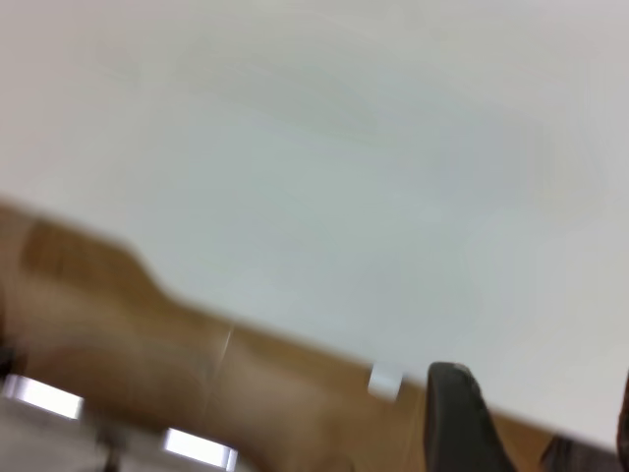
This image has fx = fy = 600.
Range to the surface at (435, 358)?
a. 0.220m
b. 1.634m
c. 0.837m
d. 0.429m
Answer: d
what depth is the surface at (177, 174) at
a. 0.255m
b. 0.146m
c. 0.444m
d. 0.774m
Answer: c
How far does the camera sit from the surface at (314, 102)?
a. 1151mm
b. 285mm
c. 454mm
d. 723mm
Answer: c
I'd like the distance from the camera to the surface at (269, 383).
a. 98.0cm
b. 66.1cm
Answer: a
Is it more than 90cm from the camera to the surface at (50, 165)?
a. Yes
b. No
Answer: b
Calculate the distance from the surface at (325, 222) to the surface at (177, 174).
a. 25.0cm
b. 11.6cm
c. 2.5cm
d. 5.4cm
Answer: b
